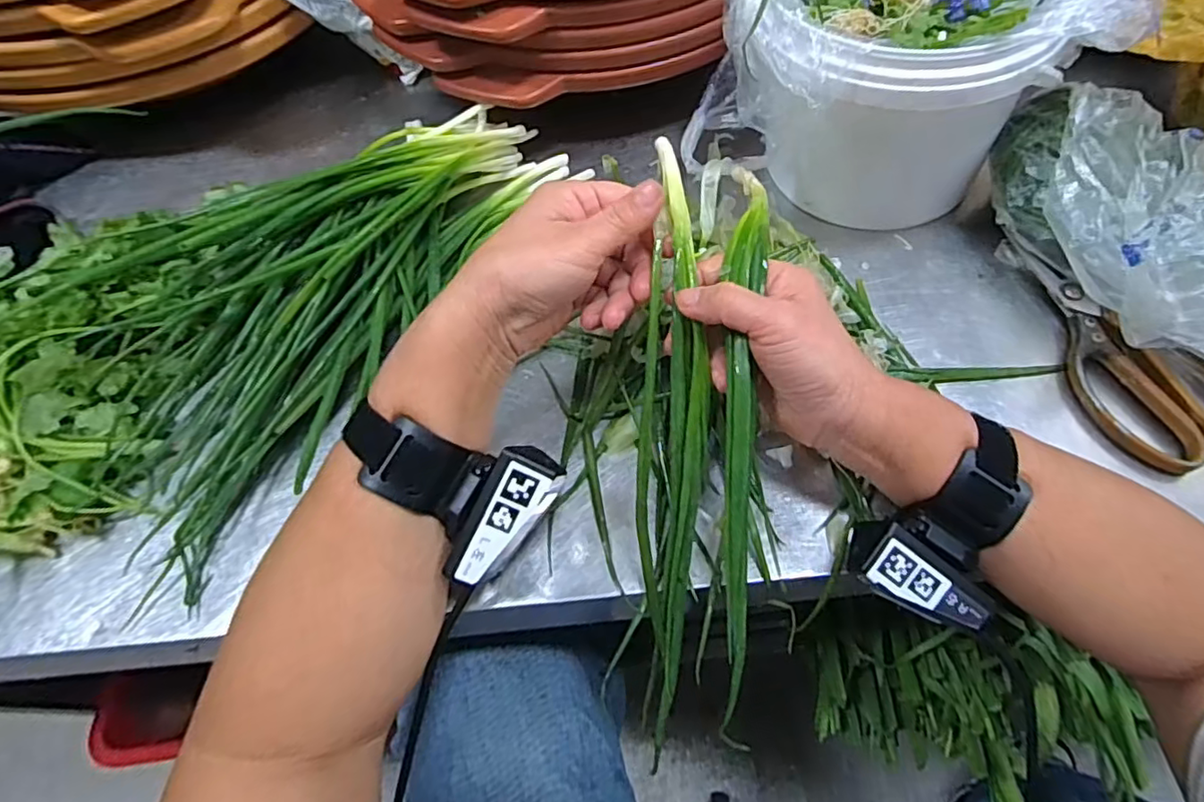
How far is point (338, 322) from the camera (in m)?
0.38
